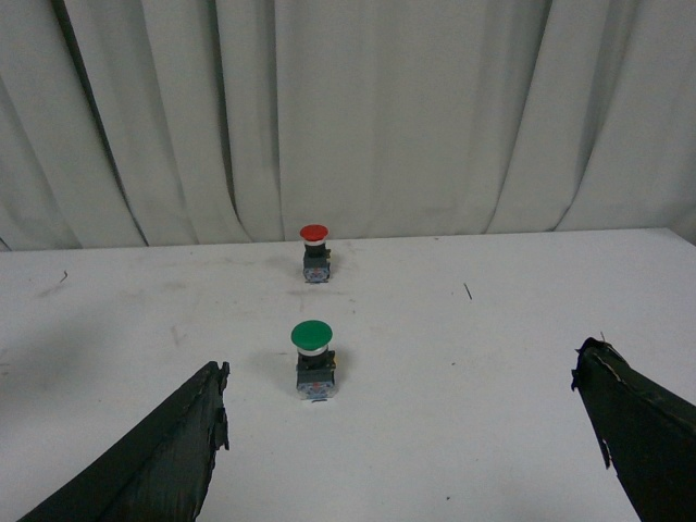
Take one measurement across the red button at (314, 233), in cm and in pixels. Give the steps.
Actual size ≈ 3.7 cm
Opposite edges: (300, 233), (327, 233)
Size in the image = 327 − 300 = 27 px
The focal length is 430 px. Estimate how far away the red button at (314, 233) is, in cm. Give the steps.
Distance from the camera = focal length × actual size / size in the image = 430 × 3.7 / 27 = 58.9 cm
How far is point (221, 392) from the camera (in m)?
0.102
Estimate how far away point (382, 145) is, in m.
0.613
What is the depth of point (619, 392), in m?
0.086
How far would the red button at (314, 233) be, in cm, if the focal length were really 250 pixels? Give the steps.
Distance from the camera = focal length × actual size / size in the image = 250 × 3.7 / 27 = 34.3 cm
